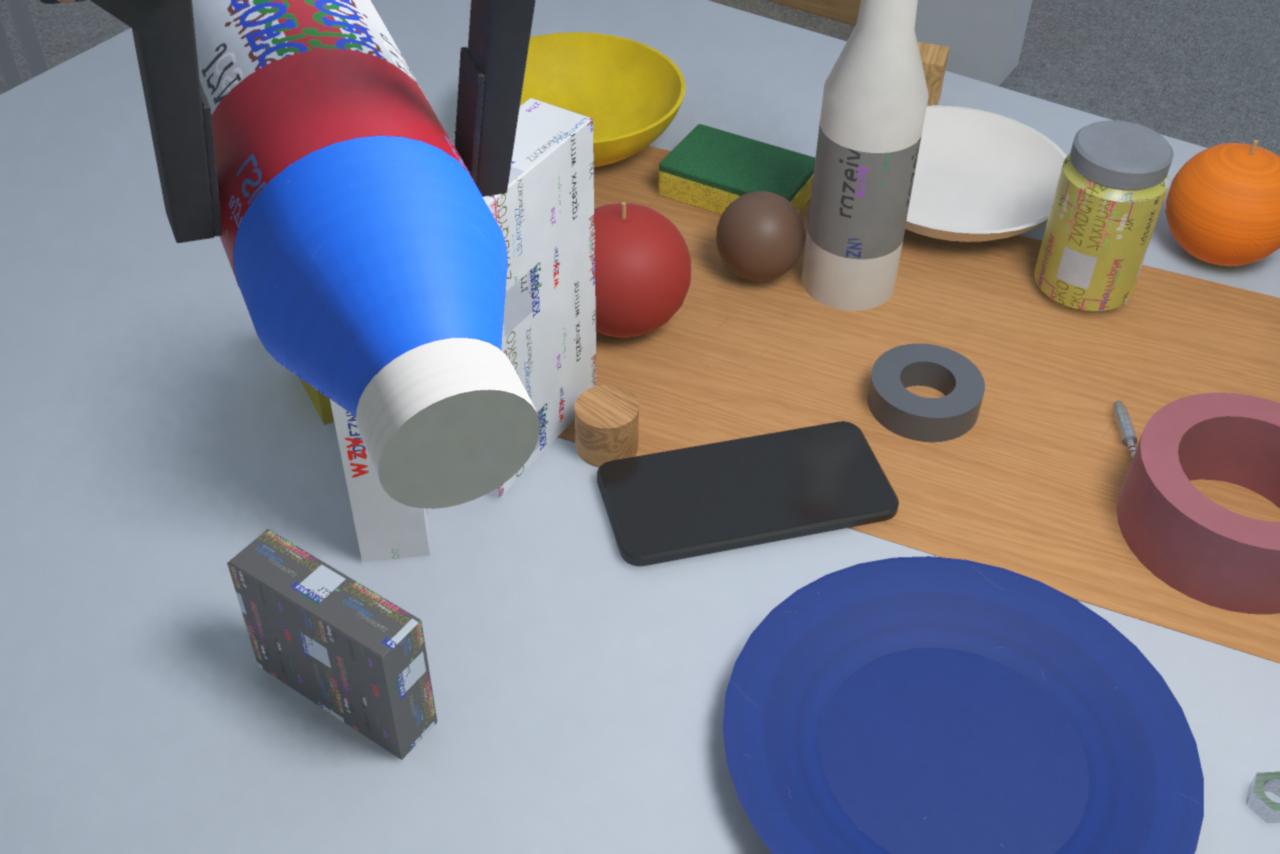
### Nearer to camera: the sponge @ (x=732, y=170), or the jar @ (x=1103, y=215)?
The jar.

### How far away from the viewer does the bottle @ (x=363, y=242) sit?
~24.0 cm.

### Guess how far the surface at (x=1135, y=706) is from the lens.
~61.9 cm.

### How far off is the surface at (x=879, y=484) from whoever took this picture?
~72.8 cm.

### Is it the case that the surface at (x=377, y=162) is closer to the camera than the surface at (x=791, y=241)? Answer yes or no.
Yes.

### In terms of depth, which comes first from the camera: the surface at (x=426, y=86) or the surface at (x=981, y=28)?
The surface at (x=426, y=86).

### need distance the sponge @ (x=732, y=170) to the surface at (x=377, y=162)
~69.0 cm.

